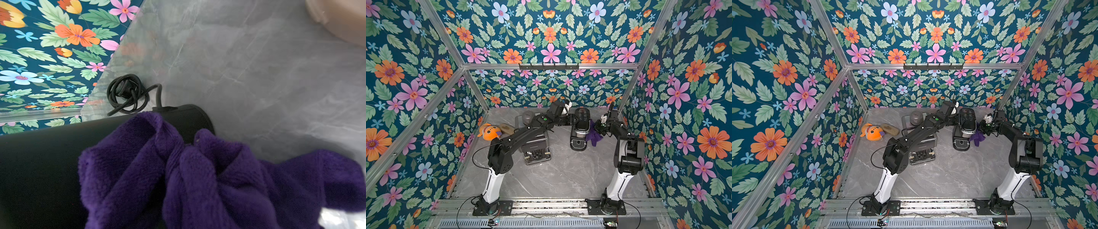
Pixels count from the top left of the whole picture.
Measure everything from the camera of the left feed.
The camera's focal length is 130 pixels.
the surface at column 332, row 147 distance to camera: 10.8 cm
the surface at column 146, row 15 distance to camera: 26.6 cm
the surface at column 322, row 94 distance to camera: 10.9 cm
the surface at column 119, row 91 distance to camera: 27.2 cm
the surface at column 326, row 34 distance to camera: 10.4 cm
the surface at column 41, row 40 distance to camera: 30.9 cm
